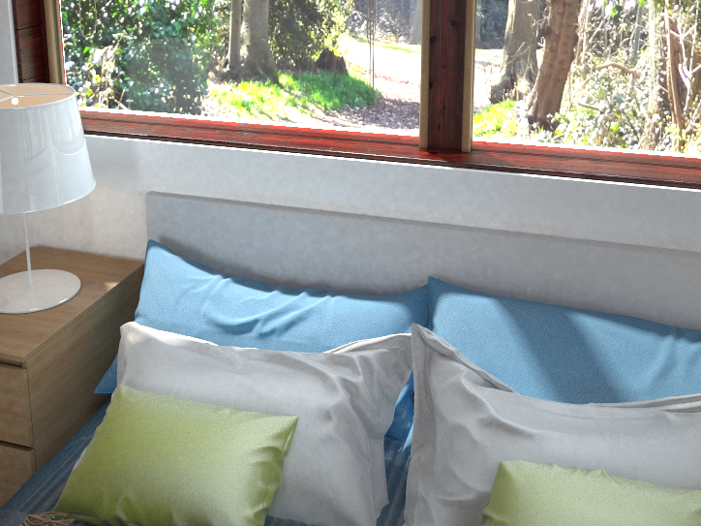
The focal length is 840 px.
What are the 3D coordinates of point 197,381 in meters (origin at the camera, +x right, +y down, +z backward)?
(-0.37, 0.28, -2.10)

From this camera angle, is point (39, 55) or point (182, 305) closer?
point (182, 305)

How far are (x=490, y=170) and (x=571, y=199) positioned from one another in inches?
8.7

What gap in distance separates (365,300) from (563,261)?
0.54m

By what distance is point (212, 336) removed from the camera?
2.31m

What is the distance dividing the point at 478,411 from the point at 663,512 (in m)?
0.40

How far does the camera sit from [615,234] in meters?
2.26

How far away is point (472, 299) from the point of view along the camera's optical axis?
2274mm

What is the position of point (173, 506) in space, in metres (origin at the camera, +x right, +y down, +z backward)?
(-0.37, 0.49, -1.86)

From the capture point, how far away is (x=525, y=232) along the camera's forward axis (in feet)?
7.62

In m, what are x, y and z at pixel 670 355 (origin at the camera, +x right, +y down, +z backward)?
(0.76, 0.21, -2.13)

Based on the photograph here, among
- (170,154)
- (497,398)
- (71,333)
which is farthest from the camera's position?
(170,154)

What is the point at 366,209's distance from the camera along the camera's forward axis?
2433 mm

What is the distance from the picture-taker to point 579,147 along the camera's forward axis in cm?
233

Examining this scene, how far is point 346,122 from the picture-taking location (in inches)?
98.2

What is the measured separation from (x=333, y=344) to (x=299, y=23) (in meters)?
0.92

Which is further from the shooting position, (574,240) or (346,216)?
(346,216)

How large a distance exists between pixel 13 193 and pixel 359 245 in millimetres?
951

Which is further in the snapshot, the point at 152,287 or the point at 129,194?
the point at 129,194

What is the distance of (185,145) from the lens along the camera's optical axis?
2523mm

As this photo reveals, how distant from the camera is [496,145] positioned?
2393 millimetres

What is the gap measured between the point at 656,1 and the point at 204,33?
4.27 ft

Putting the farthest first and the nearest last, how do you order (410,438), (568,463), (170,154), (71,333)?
(170,154) > (71,333) > (410,438) > (568,463)
